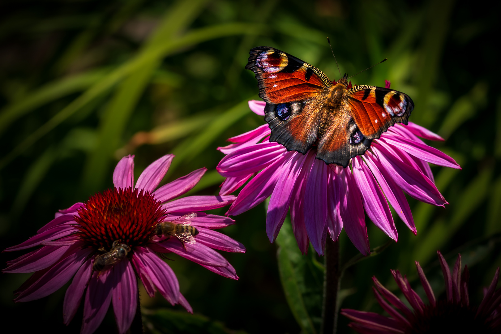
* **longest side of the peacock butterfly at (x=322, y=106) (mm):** 59
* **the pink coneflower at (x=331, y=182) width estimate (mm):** 76
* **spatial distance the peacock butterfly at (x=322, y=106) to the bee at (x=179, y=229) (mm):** 65
